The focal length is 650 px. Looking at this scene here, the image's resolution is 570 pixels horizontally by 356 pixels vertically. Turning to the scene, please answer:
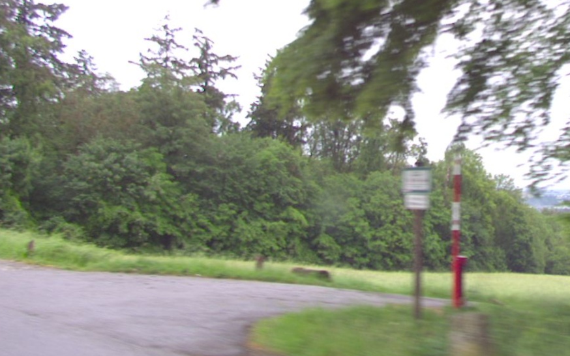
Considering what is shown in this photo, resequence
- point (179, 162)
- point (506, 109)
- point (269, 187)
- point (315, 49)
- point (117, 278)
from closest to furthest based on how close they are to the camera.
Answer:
point (315, 49) < point (506, 109) < point (117, 278) < point (179, 162) < point (269, 187)

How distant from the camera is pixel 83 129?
2581 inches

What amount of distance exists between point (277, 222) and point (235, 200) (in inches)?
298

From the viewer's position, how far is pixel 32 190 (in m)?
60.4

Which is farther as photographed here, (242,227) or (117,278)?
(242,227)

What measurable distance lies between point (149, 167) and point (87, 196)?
24.0 ft

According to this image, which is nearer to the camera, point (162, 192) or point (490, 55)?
point (490, 55)

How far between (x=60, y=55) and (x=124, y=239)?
26.1 m

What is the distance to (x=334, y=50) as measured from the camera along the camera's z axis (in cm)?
774

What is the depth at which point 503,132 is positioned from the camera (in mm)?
12039

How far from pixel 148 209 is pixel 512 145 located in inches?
2171

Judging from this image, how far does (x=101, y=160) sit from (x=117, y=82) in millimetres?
11344

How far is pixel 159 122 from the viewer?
7668cm

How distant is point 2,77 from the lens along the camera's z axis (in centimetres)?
6280

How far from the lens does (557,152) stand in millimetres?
13046

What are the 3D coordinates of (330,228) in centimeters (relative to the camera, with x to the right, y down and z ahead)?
(558, 591, 7904)

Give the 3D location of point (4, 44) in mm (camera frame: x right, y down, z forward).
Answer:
(-25242, -11906, 64840)

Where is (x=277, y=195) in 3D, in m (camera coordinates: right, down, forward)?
(-0.67, 1.96, 75.39)

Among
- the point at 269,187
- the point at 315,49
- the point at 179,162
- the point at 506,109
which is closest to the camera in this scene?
the point at 315,49

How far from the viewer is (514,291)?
22499 mm

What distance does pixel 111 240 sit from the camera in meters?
61.2

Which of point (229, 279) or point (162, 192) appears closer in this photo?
point (229, 279)

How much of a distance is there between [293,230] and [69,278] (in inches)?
2413
